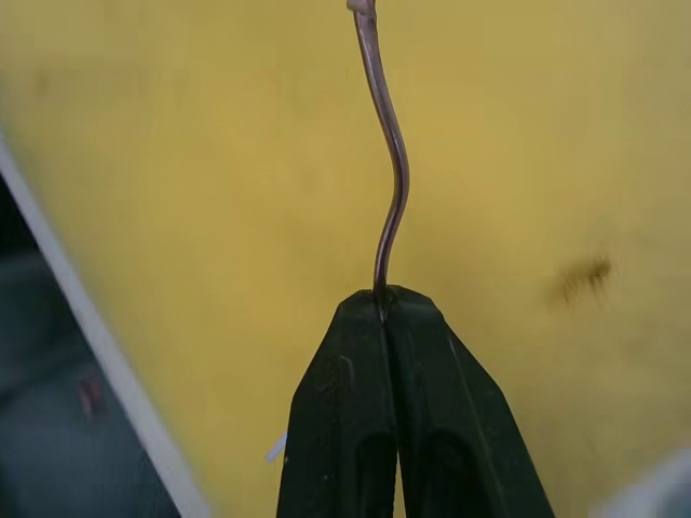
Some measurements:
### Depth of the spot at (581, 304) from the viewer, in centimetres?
around 15.3 centimetres

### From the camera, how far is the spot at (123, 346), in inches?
around 5.7 inches

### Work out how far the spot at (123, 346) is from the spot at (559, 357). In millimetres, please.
around 153 millimetres

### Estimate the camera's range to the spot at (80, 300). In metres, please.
around 0.145 metres

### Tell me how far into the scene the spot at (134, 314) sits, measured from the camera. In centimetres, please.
around 14.4 centimetres

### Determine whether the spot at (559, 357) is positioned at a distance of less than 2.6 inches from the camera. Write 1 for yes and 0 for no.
0

